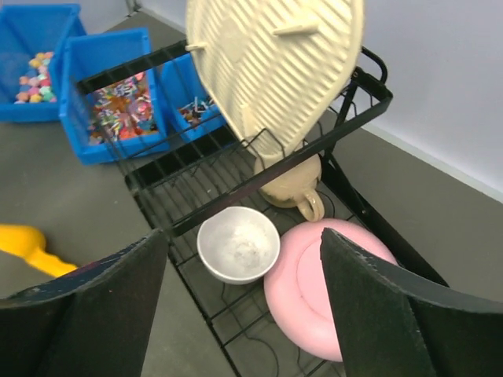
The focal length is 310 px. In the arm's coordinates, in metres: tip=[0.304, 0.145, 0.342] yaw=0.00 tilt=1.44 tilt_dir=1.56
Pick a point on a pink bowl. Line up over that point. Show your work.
Pink bowl: at (294, 283)
Where the gripper would land: (239, 331)
Offset right in the image ≈ 0.071 m
Offset up in the image ≈ 0.052 m
Image right, in the arm's axes = (cos(yaw), sin(yaw)) = (cos(0.00), sin(0.00)) = (1.000, 0.000)
Image up, in the arm's axes = (-sin(yaw), cos(yaw)) = (0.000, 1.000)
Move = offset right × image right + offset up × image up = 0.071 × (1.000, 0.000) + 0.052 × (0.000, 1.000) = (0.071, 0.052) m
New position = tip + move = (0.304, 0.145) + (0.071, 0.052) = (0.375, 0.197) m
Length of the move = √(0.071² + 0.052²) = 0.088 m
Lined up to begin with (within 0.02 m)? 0.088 ≥ 0.02, so no
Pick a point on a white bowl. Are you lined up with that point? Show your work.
White bowl: at (238, 239)
Where the gripper would land: (239, 331)
Offset right in the image ≈ -0.003 m
Offset up in the image ≈ 0.122 m
Image right, in the arm's axes = (cos(yaw), sin(yaw)) = (cos(0.00), sin(0.00)) = (1.000, 0.000)
Image up, in the arm's axes = (-sin(yaw), cos(yaw)) = (0.000, 1.000)
Move = offset right × image right + offset up × image up = -0.003 × (1.000, 0.000) + 0.122 × (0.000, 1.000) = (-0.003, 0.122) m
New position = tip + move = (0.304, 0.145) + (-0.003, 0.122) = (0.301, 0.267) m
Length of the move = √((-0.003)² + 0.122²) = 0.122 m
Lined up (within 0.02 m)? 0.122 ≥ 0.02, so no
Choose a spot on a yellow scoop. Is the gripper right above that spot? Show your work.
Yellow scoop: at (21, 241)
Where the gripper would land: (239, 331)
Offset right in the image ≈ -0.315 m
Offset up in the image ≈ 0.111 m
Image right, in the arm's axes = (cos(yaw), sin(yaw)) = (cos(0.00), sin(0.00)) = (1.000, 0.000)
Image up, in the arm's axes = (-sin(yaw), cos(yaw)) = (0.000, 1.000)
Move = offset right × image right + offset up × image up = -0.315 × (1.000, 0.000) + 0.111 × (0.000, 1.000) = (-0.315, 0.111) m
New position = tip + move = (0.304, 0.145) + (-0.315, 0.111) = (-0.011, 0.256) m
Length of the move = √((-0.315)² + 0.111²) = 0.334 m
Lined up (within 0.02 m)? 0.334 ≥ 0.02, so no
